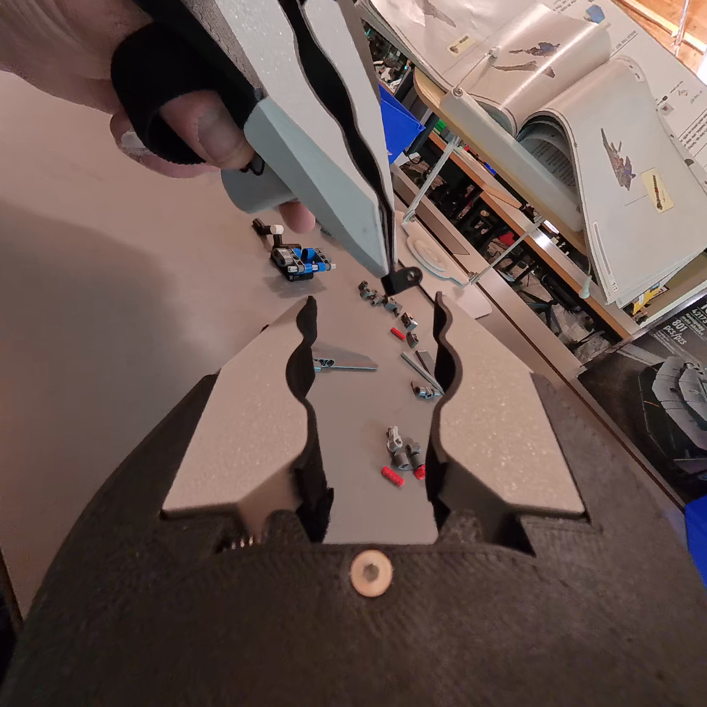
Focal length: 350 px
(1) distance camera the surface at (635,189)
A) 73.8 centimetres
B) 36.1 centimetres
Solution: B
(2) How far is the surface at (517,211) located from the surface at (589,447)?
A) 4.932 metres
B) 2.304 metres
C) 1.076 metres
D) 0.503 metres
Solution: B
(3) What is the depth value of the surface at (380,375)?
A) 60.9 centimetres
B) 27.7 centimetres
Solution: B
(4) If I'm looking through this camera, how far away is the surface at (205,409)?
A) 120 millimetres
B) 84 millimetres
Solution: B
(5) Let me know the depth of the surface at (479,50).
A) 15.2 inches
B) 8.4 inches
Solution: A
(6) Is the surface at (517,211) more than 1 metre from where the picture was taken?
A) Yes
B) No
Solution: A
